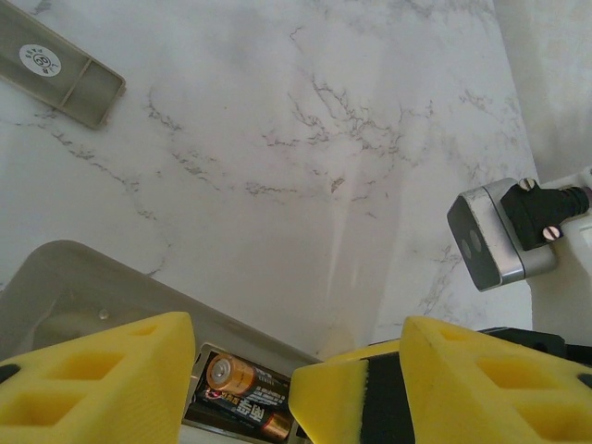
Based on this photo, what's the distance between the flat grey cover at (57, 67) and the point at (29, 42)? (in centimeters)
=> 1.0
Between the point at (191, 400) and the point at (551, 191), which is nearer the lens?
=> point at (191, 400)
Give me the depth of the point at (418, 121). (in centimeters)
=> 28.6
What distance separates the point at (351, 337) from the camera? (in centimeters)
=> 19.6
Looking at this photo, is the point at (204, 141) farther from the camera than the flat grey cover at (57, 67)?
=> Yep
